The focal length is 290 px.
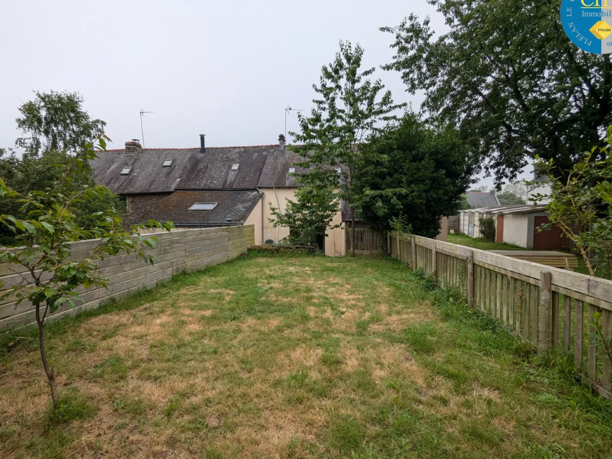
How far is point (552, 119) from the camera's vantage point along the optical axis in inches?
392

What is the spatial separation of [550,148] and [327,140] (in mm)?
8501

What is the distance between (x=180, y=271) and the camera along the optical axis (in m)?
7.28

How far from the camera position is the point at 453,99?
12.0 metres

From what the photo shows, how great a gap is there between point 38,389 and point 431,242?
6.66 metres

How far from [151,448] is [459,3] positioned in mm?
15260

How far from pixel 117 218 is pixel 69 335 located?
2.39m

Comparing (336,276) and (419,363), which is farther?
(336,276)

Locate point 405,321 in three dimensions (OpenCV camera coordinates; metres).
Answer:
(1.47, 1.36, 4.34)

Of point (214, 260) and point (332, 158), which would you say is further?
point (332, 158)

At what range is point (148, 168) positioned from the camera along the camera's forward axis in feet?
65.6

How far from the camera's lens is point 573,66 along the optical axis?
8.90 m

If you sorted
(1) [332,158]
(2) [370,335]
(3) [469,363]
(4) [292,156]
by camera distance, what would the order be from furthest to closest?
(4) [292,156]
(1) [332,158]
(2) [370,335]
(3) [469,363]

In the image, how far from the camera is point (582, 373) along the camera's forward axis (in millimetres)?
2556

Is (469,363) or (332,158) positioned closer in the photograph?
(469,363)

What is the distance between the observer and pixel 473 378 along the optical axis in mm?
2743

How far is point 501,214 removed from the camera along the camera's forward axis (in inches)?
784

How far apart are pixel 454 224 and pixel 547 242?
16.4 m

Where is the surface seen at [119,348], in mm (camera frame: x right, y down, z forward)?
(-2209, 1403, 3406)

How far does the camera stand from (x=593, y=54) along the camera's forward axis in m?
9.26

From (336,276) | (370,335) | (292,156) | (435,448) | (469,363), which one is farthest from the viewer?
(292,156)

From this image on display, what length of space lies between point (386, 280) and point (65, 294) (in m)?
6.18

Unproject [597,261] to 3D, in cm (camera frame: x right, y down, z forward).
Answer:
(275, 30, 281)
